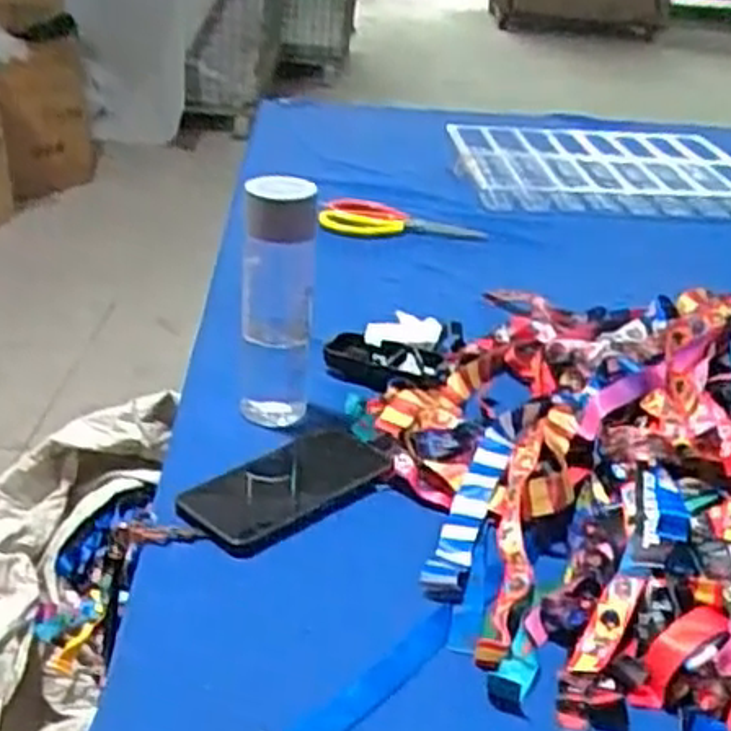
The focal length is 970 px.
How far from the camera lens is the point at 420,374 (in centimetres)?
89.8

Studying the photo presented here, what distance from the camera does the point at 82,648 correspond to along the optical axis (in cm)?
119.6

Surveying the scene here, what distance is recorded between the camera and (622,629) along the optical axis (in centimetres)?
59.5

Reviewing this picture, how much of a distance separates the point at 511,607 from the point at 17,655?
765 mm

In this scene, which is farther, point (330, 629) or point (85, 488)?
point (85, 488)

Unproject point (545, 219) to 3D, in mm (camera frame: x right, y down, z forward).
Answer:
(258, -209, 1422)

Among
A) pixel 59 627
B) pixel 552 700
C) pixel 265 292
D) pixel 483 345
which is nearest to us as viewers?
pixel 552 700

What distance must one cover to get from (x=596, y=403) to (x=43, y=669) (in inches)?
31.29

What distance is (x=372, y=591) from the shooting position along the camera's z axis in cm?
64.2

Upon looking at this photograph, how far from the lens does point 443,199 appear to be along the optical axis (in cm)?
141.9

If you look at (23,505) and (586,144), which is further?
(586,144)

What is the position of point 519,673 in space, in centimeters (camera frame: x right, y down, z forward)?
(9.2, 18.4, 57.5)

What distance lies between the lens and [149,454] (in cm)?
135.0

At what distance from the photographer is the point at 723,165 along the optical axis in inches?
60.69

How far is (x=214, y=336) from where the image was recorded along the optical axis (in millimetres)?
835

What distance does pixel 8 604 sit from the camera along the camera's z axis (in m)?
1.240

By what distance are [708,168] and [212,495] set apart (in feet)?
3.683

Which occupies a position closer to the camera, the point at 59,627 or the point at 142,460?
the point at 59,627

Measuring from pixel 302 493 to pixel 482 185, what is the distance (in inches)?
34.09

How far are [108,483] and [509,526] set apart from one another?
808 mm

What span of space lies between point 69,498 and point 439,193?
684mm

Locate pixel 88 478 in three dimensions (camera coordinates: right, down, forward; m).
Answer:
(-0.390, 0.160, 1.347)

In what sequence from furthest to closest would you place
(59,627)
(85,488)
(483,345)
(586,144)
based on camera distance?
(586,144), (85,488), (59,627), (483,345)
